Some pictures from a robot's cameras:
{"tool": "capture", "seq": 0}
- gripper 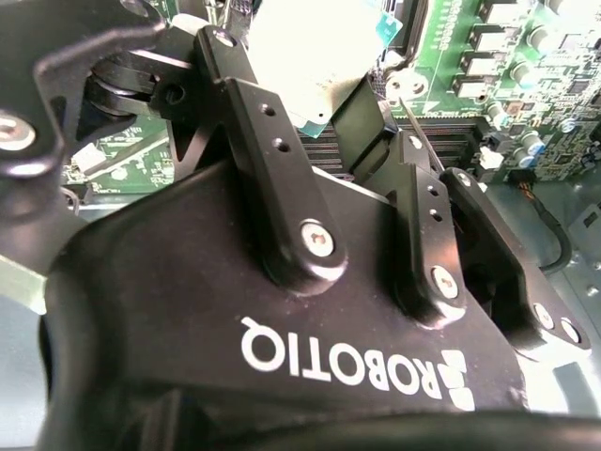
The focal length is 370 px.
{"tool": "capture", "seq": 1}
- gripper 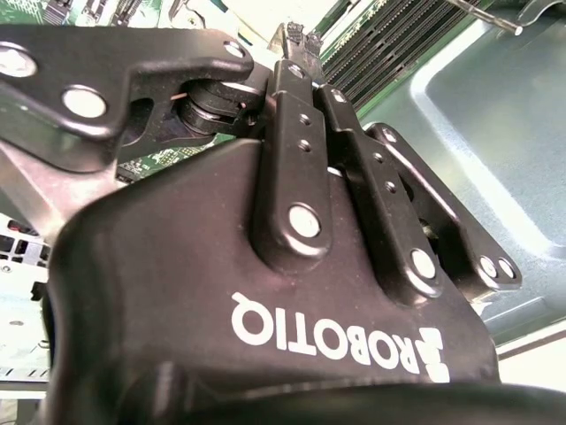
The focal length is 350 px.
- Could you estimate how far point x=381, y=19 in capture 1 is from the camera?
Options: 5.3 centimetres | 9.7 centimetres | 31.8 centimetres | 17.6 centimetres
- 17.6 centimetres
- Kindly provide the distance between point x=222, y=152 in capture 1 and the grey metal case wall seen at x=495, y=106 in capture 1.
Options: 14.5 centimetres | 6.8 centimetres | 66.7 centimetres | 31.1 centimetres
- 14.5 centimetres
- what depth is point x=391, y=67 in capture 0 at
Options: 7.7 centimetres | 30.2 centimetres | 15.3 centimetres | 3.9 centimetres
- 15.3 centimetres
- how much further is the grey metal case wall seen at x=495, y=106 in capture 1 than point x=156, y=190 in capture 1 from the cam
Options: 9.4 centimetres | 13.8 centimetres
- 9.4 centimetres
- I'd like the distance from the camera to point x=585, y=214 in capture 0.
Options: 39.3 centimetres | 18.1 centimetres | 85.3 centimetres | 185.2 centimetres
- 18.1 centimetres
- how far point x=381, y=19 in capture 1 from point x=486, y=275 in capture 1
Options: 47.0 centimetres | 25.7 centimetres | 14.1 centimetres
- 14.1 centimetres
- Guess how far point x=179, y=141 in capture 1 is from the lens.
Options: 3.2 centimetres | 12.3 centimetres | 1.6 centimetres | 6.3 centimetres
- 12.3 centimetres
